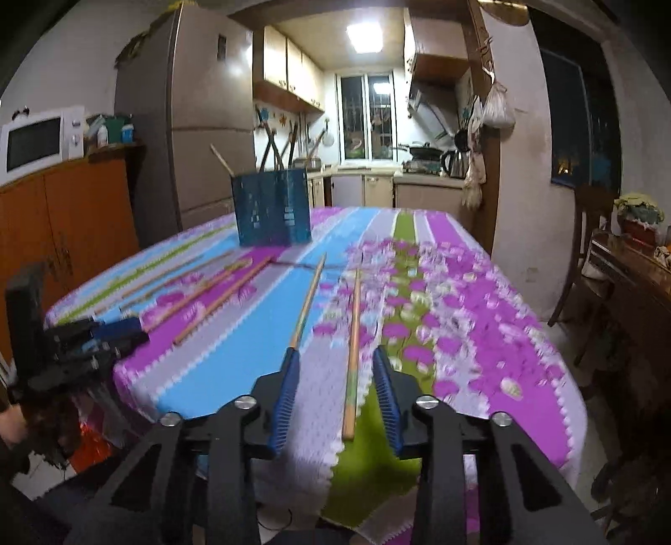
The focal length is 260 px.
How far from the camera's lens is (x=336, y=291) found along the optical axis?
0.286m

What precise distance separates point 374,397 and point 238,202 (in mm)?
412

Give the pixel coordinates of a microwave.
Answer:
[40,141]

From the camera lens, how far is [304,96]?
221.3cm

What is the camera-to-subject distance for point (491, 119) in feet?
2.949

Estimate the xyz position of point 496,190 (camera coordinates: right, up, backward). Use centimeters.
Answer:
(85.6, 49.7, -109.8)

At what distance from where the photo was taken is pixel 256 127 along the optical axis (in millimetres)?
2154

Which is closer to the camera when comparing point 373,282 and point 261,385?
point 261,385

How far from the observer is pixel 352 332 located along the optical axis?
216mm

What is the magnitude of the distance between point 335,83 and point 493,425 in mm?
3892

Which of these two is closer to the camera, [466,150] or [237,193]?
[237,193]

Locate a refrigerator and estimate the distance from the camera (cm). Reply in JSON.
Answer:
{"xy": [201, 126], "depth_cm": 83.5}

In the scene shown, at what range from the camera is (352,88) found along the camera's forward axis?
9.163 ft

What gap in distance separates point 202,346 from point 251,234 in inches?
11.62

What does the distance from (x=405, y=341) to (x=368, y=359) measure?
3.7 centimetres

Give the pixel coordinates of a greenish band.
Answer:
[352,383]

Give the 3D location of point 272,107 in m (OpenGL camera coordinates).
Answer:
(-0.694, 2.021, -2.371)

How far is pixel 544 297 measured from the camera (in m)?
1.260

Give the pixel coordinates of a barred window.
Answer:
(368, 118)

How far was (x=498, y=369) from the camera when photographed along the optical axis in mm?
155

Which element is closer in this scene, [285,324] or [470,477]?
[470,477]
